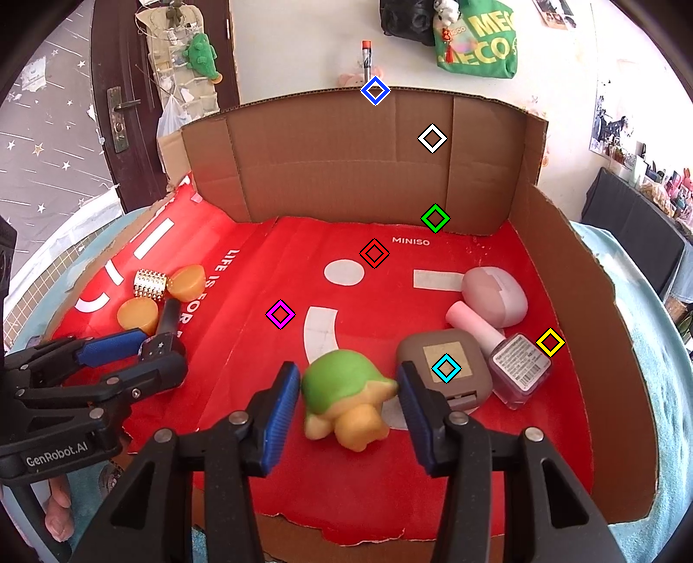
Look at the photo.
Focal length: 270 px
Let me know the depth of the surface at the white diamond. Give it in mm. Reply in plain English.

The range from the camera to the surface at the white diamond is 186 mm.

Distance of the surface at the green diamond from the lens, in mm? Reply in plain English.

Judging by eye, the surface at the green diamond is 239 mm from the camera.

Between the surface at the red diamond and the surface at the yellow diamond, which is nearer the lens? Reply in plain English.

Of the surface at the yellow diamond and the surface at the red diamond, the one in front from the camera's view is the surface at the yellow diamond.

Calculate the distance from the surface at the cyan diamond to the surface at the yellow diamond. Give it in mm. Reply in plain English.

Straight-line distance, the surface at the cyan diamond to the surface at the yellow diamond: 78 mm.

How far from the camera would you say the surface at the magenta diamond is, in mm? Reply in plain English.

The surface at the magenta diamond has a depth from the camera of 181 mm.

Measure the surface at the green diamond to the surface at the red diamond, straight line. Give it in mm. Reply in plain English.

A straight line from the surface at the green diamond to the surface at the red diamond would be 73 mm long.

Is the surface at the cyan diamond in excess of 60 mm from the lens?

Yes.

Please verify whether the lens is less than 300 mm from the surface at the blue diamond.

Yes.

